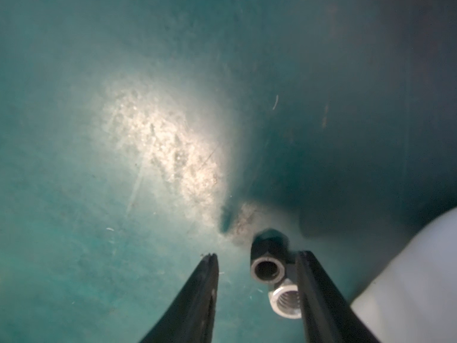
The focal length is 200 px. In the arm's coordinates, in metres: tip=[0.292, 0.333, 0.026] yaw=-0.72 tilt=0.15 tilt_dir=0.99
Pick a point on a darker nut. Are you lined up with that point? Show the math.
Darker nut: at (268, 267)
Where the gripper would land: (252, 266)
Error right in the image ~ 0.008 m
Error up in the image ~ -0.003 m
Image right, in the arm's axes = (cos(yaw), sin(yaw)) = (cos(-0.72), sin(-0.72)) = (0.752, -0.659)
Image up, in the arm's axes = (-sin(yaw), cos(yaw)) = (0.659, 0.752)
Move = error right * image right + error up * image up = 0.008 * (0.752, -0.659) + (-0.003) * (0.659, 0.752) = (0.004, -0.008) m
Goal = tip + move = (0.292, 0.333) + (0.004, -0.008) = (0.296, 0.325) m
Length of the move = sqrt(0.004**2 + (-0.008)**2) = 0.009 m
Lined up (within 0.02 m)? 0.009 < 0.02, so yes
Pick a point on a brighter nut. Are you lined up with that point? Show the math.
Brighter nut: at (286, 298)
Where the gripper would land: (252, 266)
Error right in the image ~ 0.018 m
Error up in the image ~ -0.020 m
Image right, in the arm's axes = (cos(yaw), sin(yaw)) = (cos(-0.72), sin(-0.72)) = (0.752, -0.659)
Image up, in the arm's axes = (-sin(yaw), cos(yaw)) = (0.659, 0.752)
Move = error right * image right + error up * image up = 0.018 * (0.752, -0.659) + (-0.020) * (0.659, 0.752) = (0.000, -0.027) m
Goal = tip + move = (0.292, 0.333) + (0.000, -0.027) = (0.292, 0.306) m
Length of the move = sqrt(0.000**2 + (-0.027)**2) = 0.027 m
Lined up (within 0.02 m)? 0.027 >= 0.02, so no
